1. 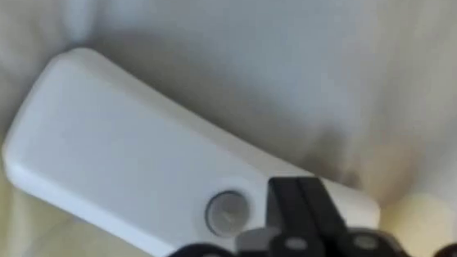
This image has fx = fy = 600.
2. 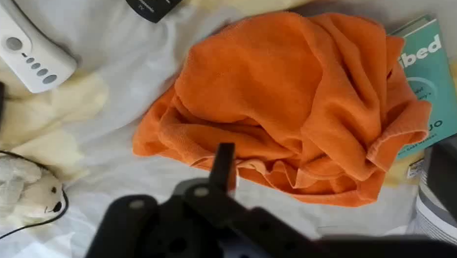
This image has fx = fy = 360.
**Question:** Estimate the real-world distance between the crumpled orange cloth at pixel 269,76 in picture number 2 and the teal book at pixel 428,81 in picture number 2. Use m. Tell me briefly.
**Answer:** My estimate is 0.269 m.

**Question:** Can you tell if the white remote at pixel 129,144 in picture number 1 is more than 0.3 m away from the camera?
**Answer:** no

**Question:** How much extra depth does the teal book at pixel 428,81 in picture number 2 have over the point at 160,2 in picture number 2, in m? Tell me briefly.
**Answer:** Roughly 0.100 m.

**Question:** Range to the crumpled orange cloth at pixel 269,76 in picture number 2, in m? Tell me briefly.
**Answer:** About 0.418 m.

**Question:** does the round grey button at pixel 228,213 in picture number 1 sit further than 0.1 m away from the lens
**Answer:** yes

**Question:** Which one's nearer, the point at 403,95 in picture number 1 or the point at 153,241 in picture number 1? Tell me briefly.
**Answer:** Going with the point at 153,241 in picture number 1.

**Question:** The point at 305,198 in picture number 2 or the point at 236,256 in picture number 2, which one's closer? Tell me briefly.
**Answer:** Closer: the point at 236,256 in picture number 2

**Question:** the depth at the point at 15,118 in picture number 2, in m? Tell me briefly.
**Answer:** It's 0.509 m away.

